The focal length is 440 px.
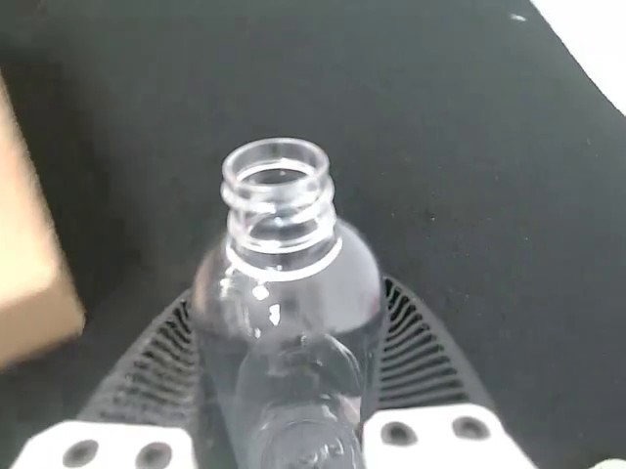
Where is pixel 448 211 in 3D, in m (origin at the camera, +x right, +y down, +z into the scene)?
(0.074, -0.010, 0.234)

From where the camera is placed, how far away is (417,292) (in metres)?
0.210

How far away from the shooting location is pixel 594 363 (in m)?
0.218

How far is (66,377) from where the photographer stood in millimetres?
163

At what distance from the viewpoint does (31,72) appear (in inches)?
8.08

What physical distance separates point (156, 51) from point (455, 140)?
16.9 centimetres

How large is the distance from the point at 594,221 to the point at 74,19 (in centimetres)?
30.0

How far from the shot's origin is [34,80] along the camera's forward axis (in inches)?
8.03

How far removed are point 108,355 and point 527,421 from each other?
0.588 ft

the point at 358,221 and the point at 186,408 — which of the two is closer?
the point at 186,408

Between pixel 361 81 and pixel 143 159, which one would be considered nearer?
pixel 143 159

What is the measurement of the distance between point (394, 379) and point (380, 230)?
13.0 cm

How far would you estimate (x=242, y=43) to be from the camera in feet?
0.799

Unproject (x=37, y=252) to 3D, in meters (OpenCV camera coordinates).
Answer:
(-0.075, 0.006, 0.124)

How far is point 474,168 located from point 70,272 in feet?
0.683

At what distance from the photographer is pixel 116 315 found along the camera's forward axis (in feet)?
0.574

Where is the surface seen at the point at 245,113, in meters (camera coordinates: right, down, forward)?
(-0.032, -0.059, 0.226)

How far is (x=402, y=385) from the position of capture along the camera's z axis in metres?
0.092

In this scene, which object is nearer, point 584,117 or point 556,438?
point 556,438

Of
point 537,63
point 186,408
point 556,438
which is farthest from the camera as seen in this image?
point 537,63

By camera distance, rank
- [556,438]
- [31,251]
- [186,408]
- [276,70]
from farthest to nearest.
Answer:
1. [276,70]
2. [556,438]
3. [31,251]
4. [186,408]

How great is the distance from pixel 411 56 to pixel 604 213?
0.148m

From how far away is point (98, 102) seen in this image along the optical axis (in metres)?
0.208
